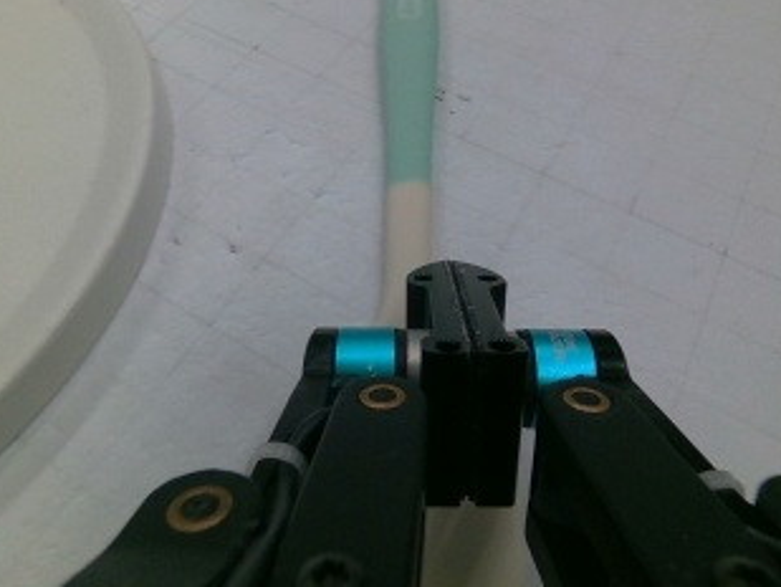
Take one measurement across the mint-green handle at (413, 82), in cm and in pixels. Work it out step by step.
True span ≈ 1.5 cm
Endpoints: (382, 82), (435, 82)
Apparent span = 435 − 382 = 53 px
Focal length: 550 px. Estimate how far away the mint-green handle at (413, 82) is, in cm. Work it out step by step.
Depth = focal length × true span / apparent span = 550 × 1.5 / 53 = 15.6 cm
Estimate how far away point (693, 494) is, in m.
0.054
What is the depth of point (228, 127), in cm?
15.0
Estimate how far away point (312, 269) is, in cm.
12.9
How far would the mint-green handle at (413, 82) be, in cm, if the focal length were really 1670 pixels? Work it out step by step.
Depth = focal length × true span / apparent span = 1670 × 1.5 / 53 = 47.3 cm
